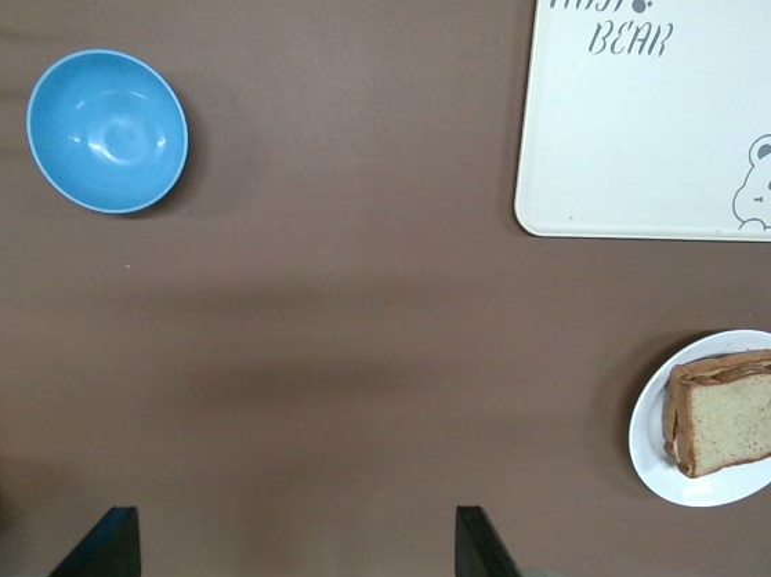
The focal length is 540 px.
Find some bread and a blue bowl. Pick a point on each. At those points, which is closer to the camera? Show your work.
Bread: at (717, 409), depth ≈ 56.9 cm
Blue bowl: at (105, 119), depth ≈ 48.6 cm
Comparison: 48.6 < 56.9
Closer: blue bowl
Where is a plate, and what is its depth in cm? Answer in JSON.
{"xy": [735, 482], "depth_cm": 64.7}
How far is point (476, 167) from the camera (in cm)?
53.7
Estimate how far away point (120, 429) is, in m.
0.581
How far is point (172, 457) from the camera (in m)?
0.595
